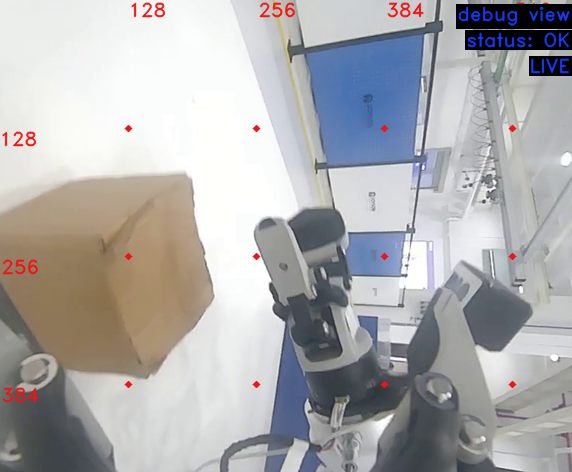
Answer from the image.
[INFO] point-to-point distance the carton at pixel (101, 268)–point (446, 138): 23.0 feet.
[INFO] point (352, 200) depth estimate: 16.4 feet.
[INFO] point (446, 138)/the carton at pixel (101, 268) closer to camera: The carton at pixel (101, 268).
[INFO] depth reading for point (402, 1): 9.4 feet.
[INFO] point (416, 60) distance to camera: 10.6 feet.
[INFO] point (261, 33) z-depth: 8.7 feet.
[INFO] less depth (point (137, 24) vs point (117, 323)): Point (117, 323).
